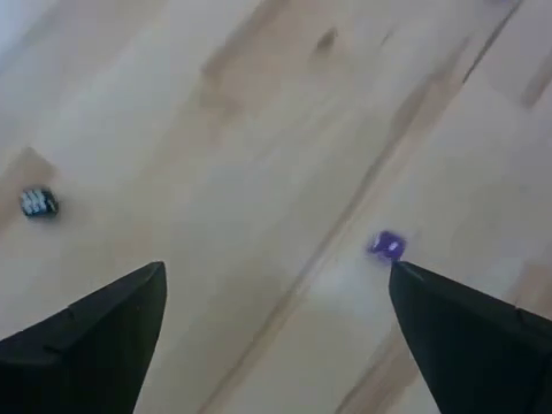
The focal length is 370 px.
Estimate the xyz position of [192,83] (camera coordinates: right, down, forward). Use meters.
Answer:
(-0.050, -0.074, 0.219)

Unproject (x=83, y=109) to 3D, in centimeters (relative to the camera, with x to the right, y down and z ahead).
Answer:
(-11.1, -5.6, 20.6)

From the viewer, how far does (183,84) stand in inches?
8.58

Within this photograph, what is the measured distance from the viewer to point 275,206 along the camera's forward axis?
21.1 cm

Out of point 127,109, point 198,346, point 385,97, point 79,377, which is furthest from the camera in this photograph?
point 385,97

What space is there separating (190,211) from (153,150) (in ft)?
0.136

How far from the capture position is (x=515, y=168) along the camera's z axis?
23.7cm

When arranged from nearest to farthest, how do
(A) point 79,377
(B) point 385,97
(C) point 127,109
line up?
(A) point 79,377 < (C) point 127,109 < (B) point 385,97

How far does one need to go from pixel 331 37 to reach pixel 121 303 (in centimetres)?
21.8

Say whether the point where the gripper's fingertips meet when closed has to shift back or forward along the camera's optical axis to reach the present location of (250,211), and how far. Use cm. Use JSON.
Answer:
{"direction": "forward", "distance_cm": 9.8}

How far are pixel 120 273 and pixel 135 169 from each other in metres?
0.058

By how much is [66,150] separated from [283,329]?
0.511 feet

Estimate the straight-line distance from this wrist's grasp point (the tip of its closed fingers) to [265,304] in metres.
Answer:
0.095

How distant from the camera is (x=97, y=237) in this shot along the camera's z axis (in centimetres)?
19.3

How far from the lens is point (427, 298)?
0.091m

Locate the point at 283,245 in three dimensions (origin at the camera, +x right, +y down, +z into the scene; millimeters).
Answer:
(4, 21, 207)

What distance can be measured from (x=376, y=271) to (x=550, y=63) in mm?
184

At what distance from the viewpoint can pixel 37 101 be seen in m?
0.203

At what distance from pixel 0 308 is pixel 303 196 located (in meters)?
0.171

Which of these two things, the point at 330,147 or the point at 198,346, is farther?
the point at 330,147

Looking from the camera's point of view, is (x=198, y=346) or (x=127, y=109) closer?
(x=198, y=346)

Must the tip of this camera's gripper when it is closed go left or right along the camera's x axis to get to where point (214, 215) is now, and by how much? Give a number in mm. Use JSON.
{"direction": "left", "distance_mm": 36}

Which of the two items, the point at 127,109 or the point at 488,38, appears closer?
the point at 127,109

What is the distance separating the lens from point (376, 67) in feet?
0.782

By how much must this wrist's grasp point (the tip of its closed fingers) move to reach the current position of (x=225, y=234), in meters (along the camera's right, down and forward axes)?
(-0.029, -0.005, 0.094)

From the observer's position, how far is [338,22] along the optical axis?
9.50 inches

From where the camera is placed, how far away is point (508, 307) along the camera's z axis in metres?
0.080
